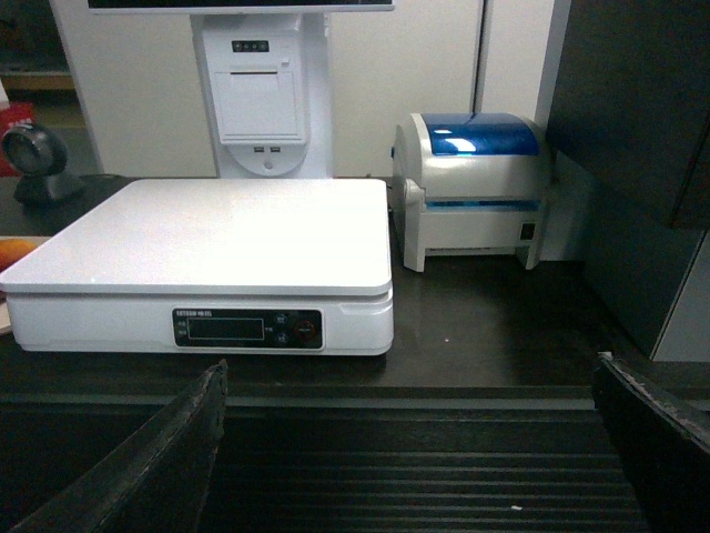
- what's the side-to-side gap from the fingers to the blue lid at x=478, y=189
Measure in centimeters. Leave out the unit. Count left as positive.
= -11.8
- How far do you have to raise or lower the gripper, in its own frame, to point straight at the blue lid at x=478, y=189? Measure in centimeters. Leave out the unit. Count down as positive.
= 10.0
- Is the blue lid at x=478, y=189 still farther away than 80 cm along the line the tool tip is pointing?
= No
